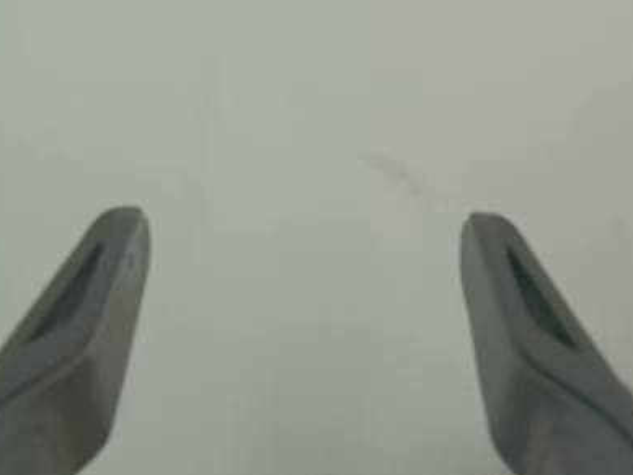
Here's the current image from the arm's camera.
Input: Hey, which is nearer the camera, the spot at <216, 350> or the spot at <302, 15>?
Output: The spot at <302, 15>, it seems.
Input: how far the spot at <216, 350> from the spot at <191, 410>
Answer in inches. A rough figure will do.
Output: roughly 2 inches
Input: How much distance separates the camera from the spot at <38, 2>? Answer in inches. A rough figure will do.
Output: Looks like 17 inches.
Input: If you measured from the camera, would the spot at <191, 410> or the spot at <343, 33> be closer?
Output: The spot at <343, 33> is nearer the lens.
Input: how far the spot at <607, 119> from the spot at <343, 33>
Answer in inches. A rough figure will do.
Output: Estimated: 6 inches.
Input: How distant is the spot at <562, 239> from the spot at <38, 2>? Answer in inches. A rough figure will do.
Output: approx 13 inches
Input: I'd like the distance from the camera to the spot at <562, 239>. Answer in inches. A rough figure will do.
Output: 18 inches or so.
